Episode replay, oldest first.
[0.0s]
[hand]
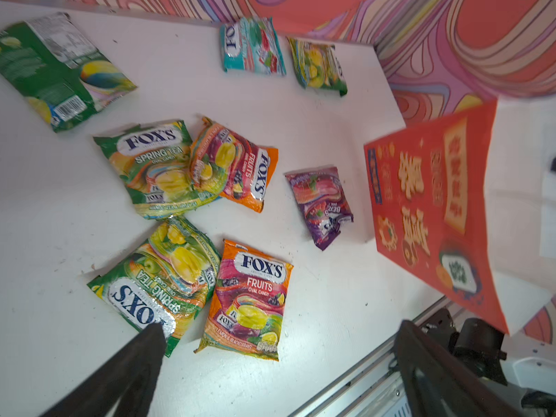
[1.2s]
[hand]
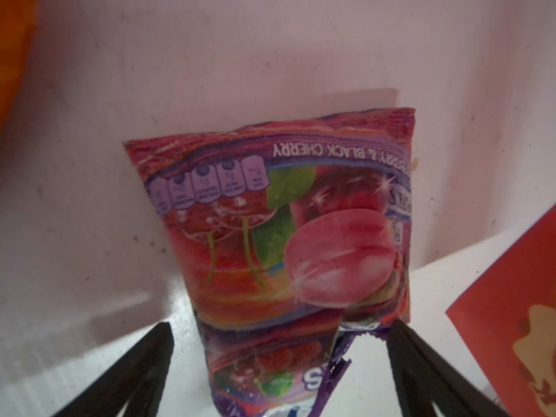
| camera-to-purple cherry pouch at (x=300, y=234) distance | 3.2 in |
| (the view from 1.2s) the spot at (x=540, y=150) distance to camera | 8.5 in |
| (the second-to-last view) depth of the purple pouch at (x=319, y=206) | 17.7 in |
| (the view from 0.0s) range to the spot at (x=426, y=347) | 3.0 in |
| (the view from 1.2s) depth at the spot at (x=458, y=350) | 9.4 in |
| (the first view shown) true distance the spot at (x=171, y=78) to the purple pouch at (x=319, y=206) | 14.2 in |
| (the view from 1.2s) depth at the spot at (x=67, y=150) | 3.1 in |
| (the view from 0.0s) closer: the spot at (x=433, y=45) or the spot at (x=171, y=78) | the spot at (x=171, y=78) |
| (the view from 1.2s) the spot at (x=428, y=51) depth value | 5.3 in |
